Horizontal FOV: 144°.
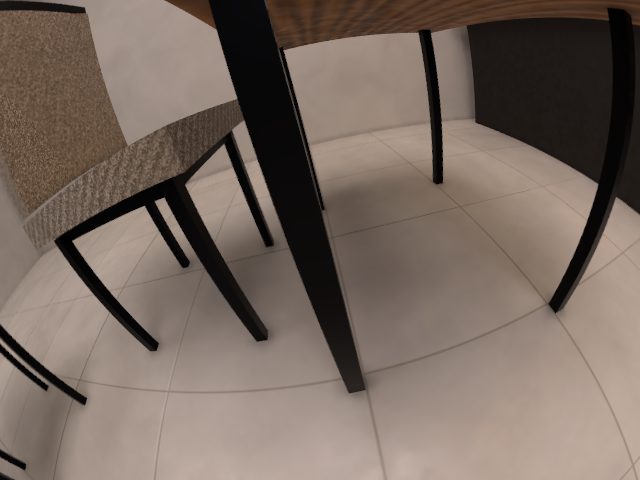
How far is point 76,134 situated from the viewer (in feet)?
1.42

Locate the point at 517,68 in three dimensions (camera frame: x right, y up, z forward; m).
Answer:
(1.278, 1.110, 1.016)

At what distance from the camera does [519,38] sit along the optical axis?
85.8 centimetres

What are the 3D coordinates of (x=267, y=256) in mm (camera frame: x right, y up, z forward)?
(-184, -58, 876)

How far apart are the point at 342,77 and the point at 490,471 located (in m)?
2.15

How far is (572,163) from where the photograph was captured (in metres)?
0.88

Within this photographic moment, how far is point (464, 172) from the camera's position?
106.0cm

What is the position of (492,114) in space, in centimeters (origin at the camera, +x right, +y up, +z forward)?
(133.6, 97.2, 148.1)

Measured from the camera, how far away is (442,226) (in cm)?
78.9

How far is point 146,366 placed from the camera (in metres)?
0.57

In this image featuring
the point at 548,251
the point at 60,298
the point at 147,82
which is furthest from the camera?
the point at 147,82

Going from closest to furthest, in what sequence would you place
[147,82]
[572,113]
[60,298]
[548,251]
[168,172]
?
[168,172], [548,251], [572,113], [60,298], [147,82]

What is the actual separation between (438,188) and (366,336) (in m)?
0.74

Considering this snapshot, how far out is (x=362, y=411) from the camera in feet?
1.33

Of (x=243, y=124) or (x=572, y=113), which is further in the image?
(x=243, y=124)

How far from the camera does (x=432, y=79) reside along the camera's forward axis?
2.476 ft

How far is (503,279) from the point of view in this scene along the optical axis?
553mm

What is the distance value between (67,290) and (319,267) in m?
1.90

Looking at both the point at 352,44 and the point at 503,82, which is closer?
the point at 503,82

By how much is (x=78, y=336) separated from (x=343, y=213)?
1.32m

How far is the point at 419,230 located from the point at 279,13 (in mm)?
728

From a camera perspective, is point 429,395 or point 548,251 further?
point 548,251

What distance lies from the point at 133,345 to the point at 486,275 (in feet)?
3.65
